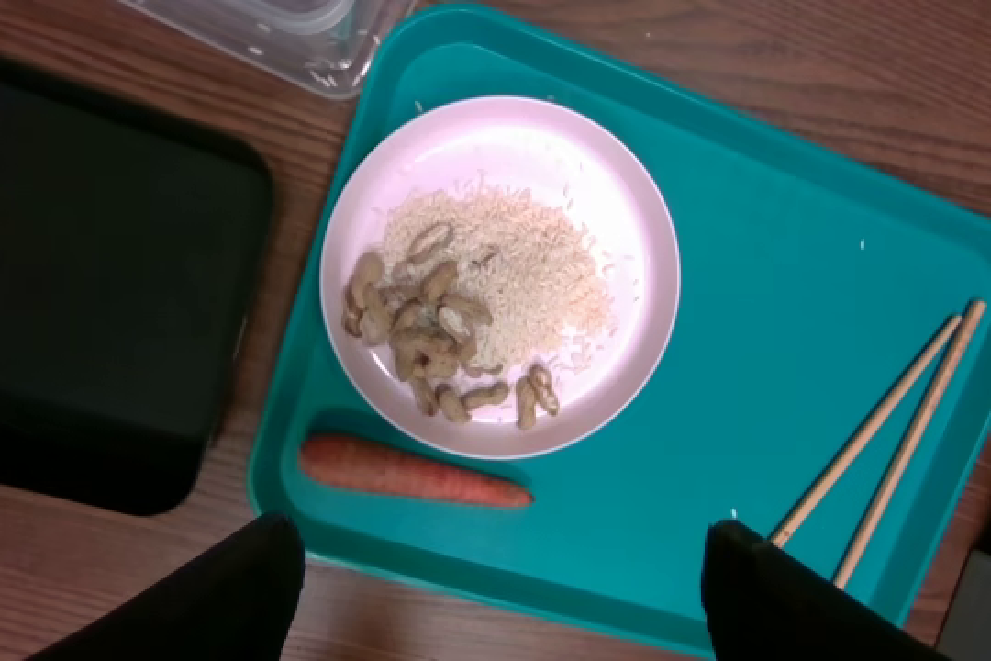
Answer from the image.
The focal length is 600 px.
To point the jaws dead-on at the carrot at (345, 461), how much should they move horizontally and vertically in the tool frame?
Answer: 81 mm left, then 122 mm down
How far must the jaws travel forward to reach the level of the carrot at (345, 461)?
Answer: 174 mm
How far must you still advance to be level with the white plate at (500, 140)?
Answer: 250 mm
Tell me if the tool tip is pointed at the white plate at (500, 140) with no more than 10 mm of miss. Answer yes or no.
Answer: no
